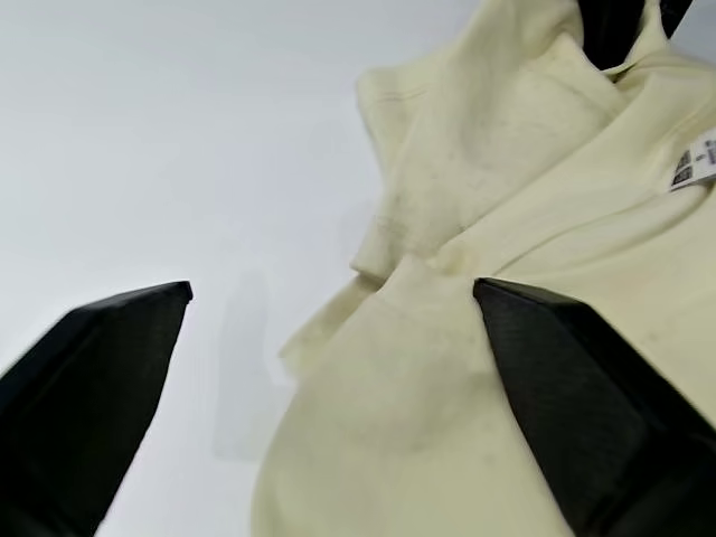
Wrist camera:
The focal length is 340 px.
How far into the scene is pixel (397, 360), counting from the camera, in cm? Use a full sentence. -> Relative to the camera, pixel (397, 360) sits at a depth of 9.6 centimetres.
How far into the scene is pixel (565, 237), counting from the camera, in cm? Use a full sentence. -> Relative to the camera, pixel (565, 237) sits at a depth of 11.0 centimetres.
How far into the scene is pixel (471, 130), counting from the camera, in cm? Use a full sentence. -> Relative to the camera, pixel (471, 130) sits at a depth of 14.0 centimetres.
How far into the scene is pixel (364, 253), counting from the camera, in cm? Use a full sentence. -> Relative to the camera, pixel (364, 253) sits at a depth of 12.6 centimetres.
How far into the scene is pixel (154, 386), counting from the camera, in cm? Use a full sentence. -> Relative to the camera, pixel (154, 386) sits at a depth of 8.0 centimetres.
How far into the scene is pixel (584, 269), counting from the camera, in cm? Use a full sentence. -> Relative to the camera, pixel (584, 269) sits at a depth of 10.6 centimetres.
